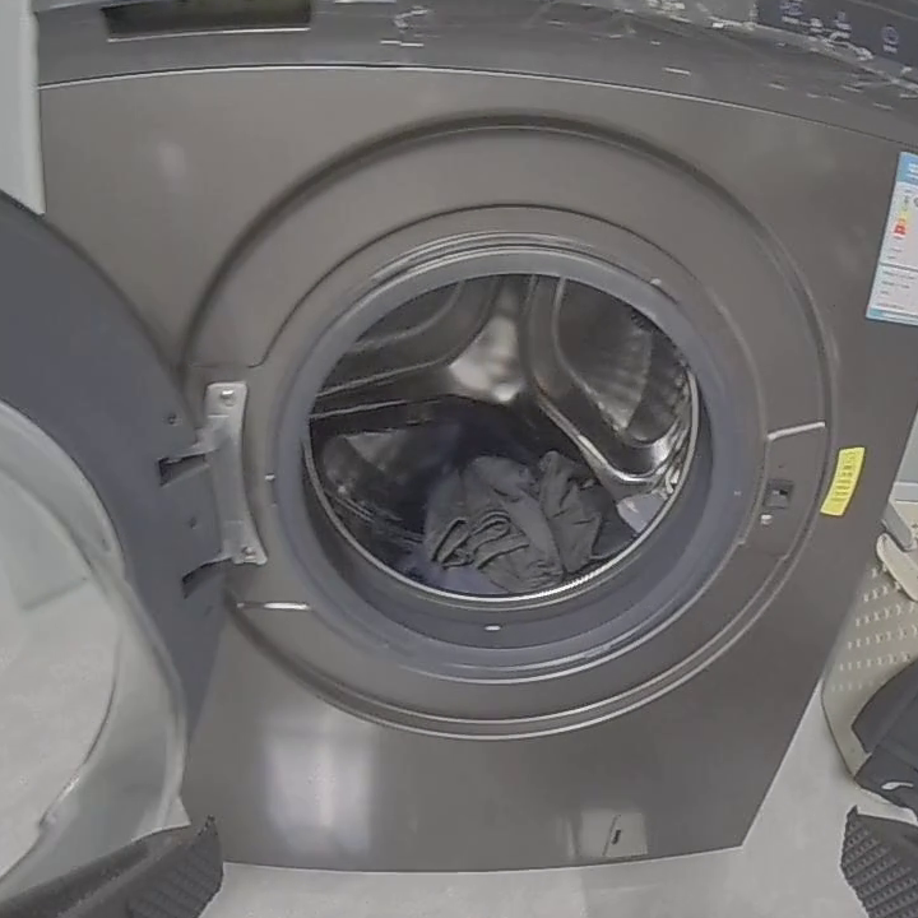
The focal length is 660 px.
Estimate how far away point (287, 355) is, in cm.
38.9
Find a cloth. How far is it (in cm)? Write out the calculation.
Pixel: (506, 529)
Edges: (425, 523), (611, 523)
Size in pixels = 611 - 425 = 186 px
True size: about 17.9 cm
Depth = focal length * true size / size in pixels = 660 * 17.9 / 186 = 63.5 cm
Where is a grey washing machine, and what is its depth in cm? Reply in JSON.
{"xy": [532, 216], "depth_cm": 36.3}
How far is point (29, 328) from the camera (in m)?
0.249
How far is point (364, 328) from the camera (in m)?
0.380
